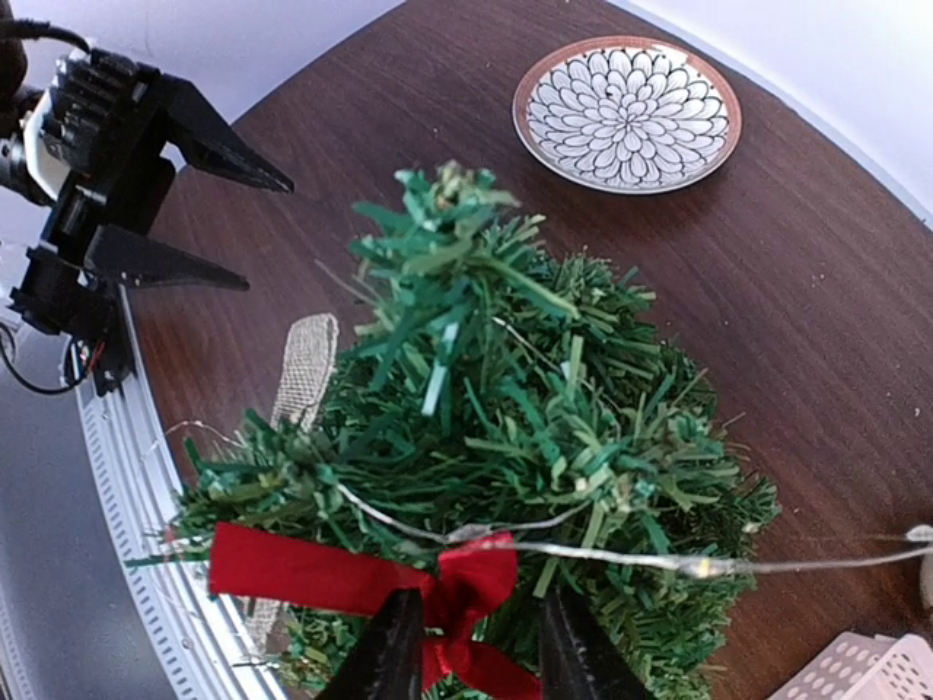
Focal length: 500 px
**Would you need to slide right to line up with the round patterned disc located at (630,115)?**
Yes.

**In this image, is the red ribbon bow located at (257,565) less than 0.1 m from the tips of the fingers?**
Yes.

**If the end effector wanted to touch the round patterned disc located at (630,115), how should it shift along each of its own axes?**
0.143 m to the right, 0.119 m up, 0.402 m forward.

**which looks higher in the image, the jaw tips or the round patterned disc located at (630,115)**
The round patterned disc located at (630,115).

